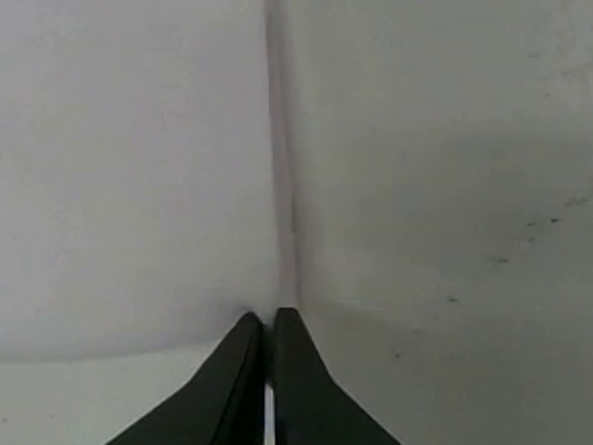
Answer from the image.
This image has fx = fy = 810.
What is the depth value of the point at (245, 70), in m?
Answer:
0.165 m
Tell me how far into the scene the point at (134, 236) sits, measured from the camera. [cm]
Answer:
18.8 cm
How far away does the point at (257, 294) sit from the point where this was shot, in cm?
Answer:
17.3 cm
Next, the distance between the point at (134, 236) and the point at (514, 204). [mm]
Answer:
89 mm
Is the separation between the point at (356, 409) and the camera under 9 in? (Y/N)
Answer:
Y
